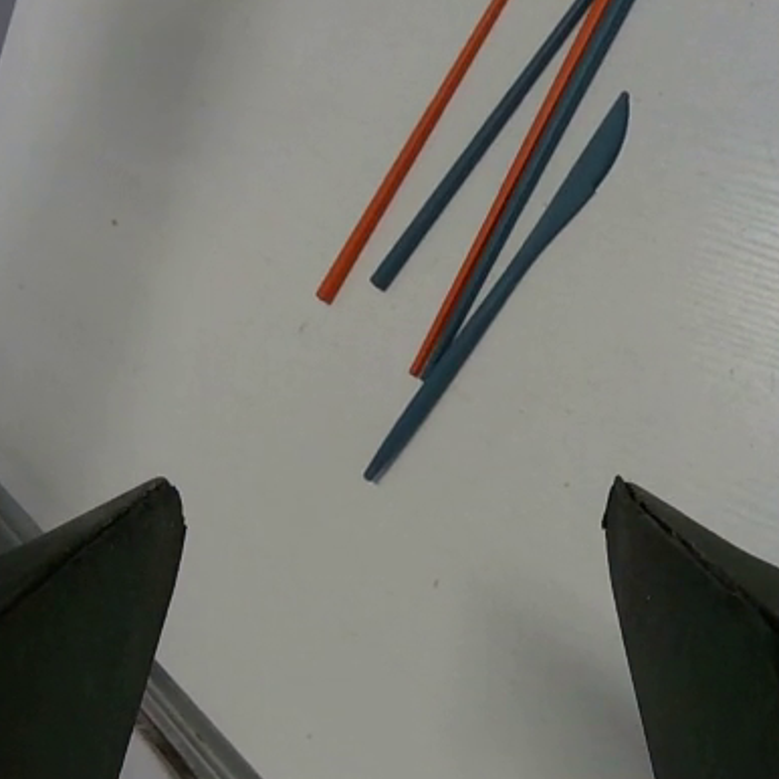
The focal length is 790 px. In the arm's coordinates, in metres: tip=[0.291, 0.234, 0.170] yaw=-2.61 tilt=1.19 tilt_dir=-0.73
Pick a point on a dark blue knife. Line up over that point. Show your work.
Dark blue knife: at (499, 285)
Going straight down, the gripper lands at: (678, 533)
Gap right in the picture ≈ -0.065 m
Gap up in the picture ≈ 0.100 m
Picture right, in the arm's axes = (cos(yaw), sin(yaw)) = (cos(-2.61), sin(-2.61)) = (-0.862, -0.507)
Picture up, in the arm's axes = (-sin(yaw), cos(yaw)) = (0.507, -0.862)
Move = gap right * picture right + gap up * picture up = -0.065 * (-0.862, -0.507) + 0.100 * (0.507, -0.862) = (0.107, -0.053) m
New position = tip + move = (0.291, 0.234) + (0.107, -0.053) = (0.398, 0.181) m
Length of the move = sqrt(0.107^2 + (-0.053)^2) = 0.119 m
Lined up before moving (within 0.02 m)? 0.119 >= 0.02, so no
